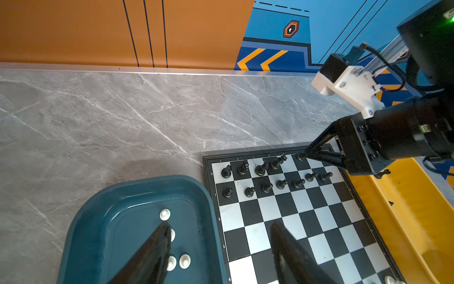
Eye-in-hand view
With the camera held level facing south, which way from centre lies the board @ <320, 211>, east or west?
west

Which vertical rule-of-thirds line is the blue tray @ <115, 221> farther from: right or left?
right

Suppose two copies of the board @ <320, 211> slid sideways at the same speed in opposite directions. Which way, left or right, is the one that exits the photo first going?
right

